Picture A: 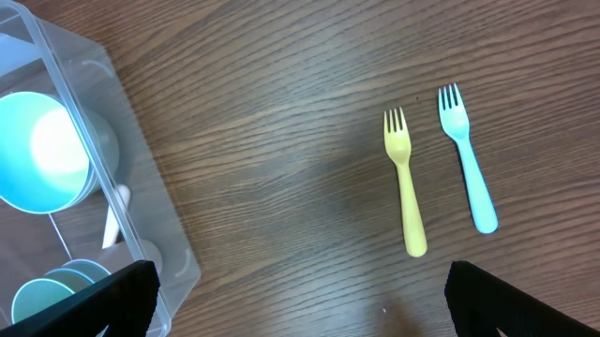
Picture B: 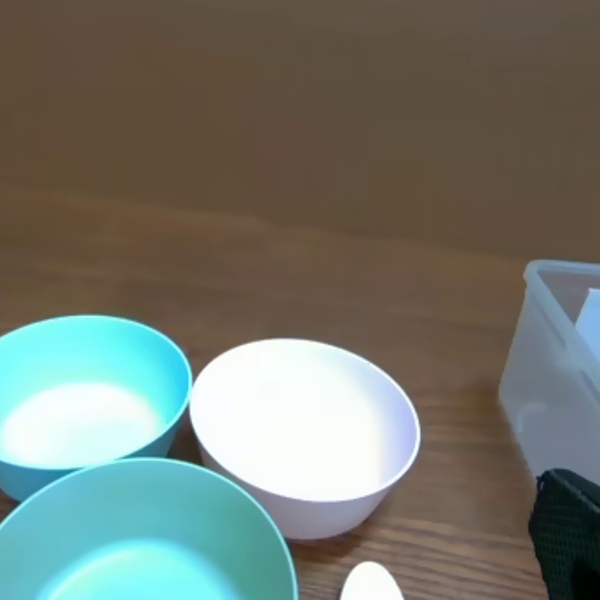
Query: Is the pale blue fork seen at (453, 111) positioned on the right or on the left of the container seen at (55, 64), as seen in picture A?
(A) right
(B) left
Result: A
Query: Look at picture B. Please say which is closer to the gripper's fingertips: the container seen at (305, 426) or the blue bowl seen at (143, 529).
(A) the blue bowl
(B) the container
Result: A
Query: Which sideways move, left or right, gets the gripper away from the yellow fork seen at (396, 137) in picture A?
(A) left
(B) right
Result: A
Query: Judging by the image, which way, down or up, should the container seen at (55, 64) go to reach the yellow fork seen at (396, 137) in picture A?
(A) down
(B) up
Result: A
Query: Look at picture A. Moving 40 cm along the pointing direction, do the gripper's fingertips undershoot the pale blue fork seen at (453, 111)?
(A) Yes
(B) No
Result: B
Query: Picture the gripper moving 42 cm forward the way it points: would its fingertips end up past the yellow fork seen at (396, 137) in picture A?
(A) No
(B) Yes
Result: B
